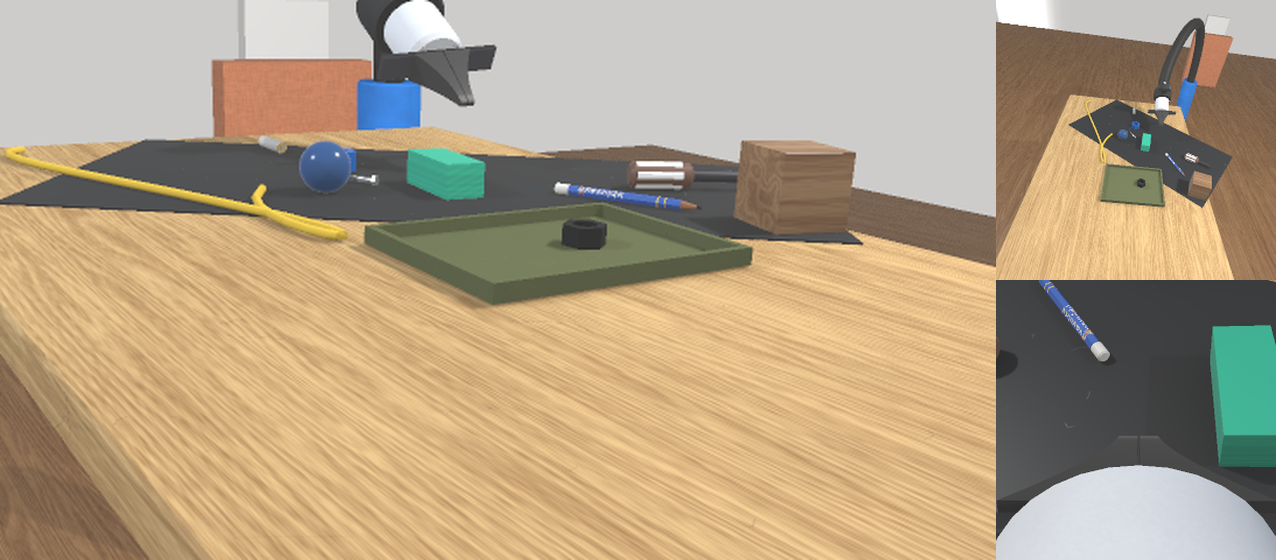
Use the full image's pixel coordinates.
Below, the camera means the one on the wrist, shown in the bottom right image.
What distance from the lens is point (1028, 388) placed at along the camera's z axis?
24.1 cm

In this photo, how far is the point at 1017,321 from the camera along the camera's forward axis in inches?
11.09

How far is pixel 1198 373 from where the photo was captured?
0.776 ft

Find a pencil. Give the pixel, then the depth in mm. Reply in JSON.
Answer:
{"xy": [1073, 319], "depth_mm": 265}

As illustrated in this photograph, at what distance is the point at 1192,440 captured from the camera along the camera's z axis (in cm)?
20.8

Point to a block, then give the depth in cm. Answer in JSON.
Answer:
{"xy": [1250, 398], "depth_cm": 18.7}

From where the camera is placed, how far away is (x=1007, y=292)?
0.998ft

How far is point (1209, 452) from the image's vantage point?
203 mm

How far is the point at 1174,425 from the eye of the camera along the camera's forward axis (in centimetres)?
21.5
